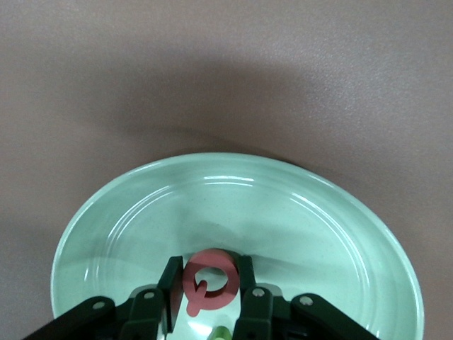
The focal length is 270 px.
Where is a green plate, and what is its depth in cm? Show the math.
Location: (311, 213)
Edge pixels: (66, 229), (405, 253)
Span in the image = sqrt((405 - 66)^2 + (253 - 229)^2) = 340 px
True span: about 16.4 cm
Depth = focal length * true span / span in the image = 270 * 16.4 / 340 = 13.0 cm
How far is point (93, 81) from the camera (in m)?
0.140
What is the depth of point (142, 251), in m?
0.164
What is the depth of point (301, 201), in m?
0.141
